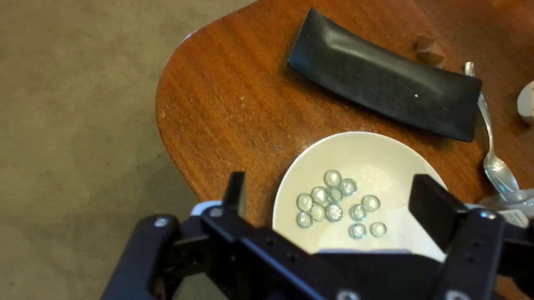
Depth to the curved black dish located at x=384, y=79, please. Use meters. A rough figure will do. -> It's about 0.41 m away.
